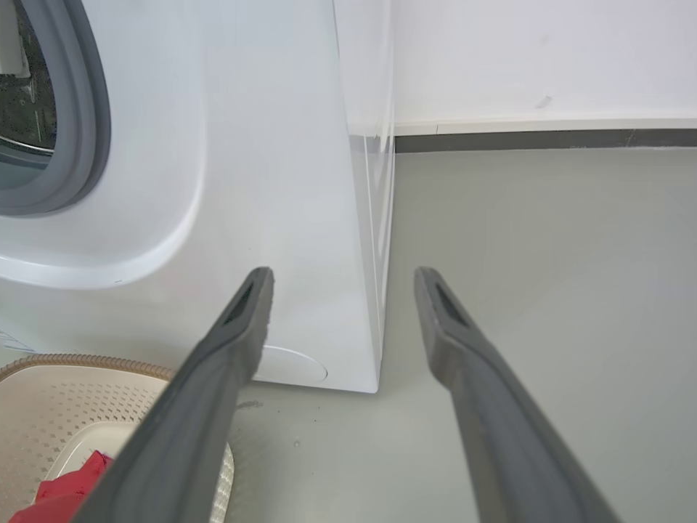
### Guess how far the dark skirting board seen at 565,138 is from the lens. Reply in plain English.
From the viewpoint of this photo, the dark skirting board seen at 565,138 is 0.772 m away.

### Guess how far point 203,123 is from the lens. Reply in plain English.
From the viewpoint of this photo, point 203,123 is 0.190 m away.

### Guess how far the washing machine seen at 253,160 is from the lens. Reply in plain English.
From the viewpoint of this photo, the washing machine seen at 253,160 is 0.205 m away.

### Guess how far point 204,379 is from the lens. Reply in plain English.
From the viewpoint of this photo, point 204,379 is 0.073 m away.

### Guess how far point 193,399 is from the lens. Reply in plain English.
From the viewpoint of this photo, point 193,399 is 0.069 m away.

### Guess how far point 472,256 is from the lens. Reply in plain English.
From the viewpoint of this photo, point 472,256 is 0.629 m away.

